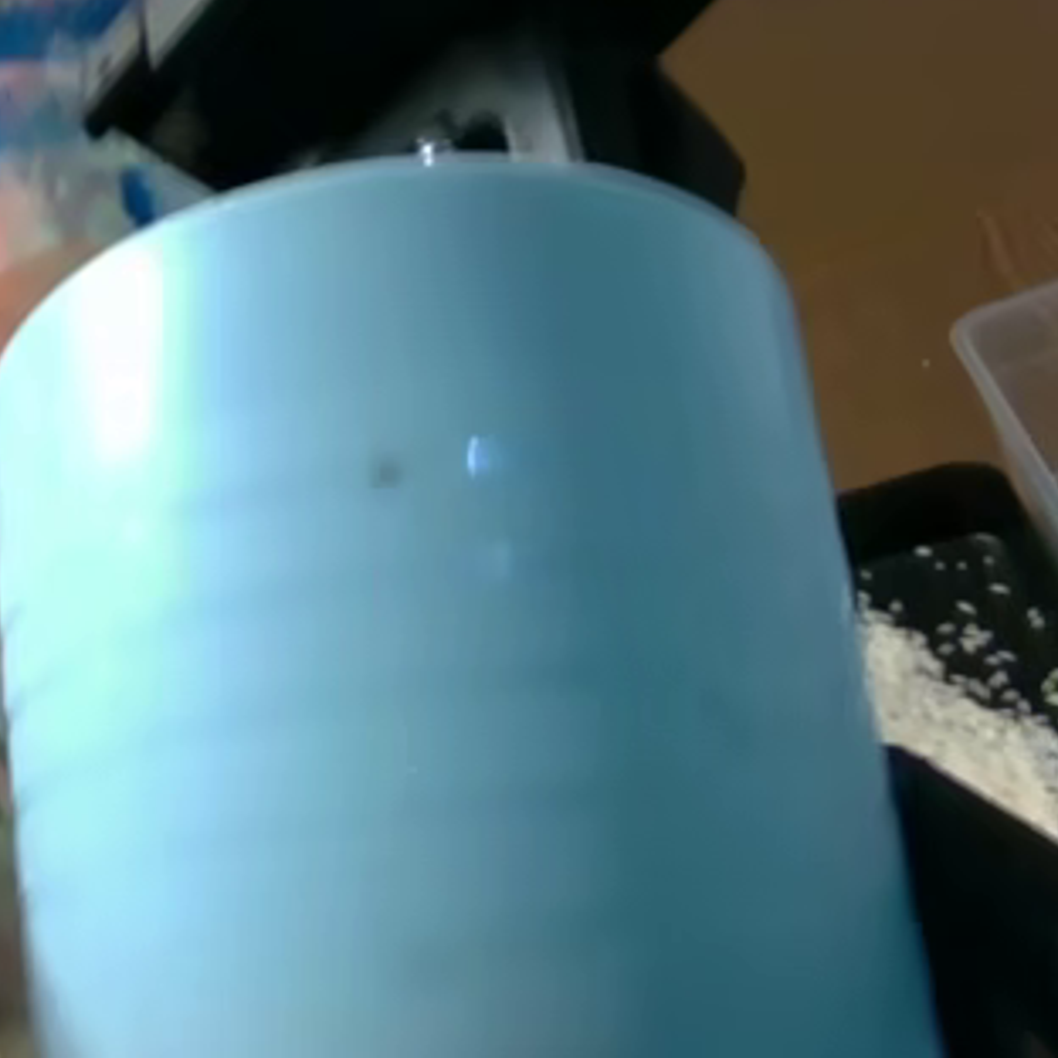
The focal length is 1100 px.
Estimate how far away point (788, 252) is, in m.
0.87
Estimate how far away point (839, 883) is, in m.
0.07
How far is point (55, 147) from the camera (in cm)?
100.2
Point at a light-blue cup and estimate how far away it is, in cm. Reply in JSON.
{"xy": [452, 764], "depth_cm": 6.6}
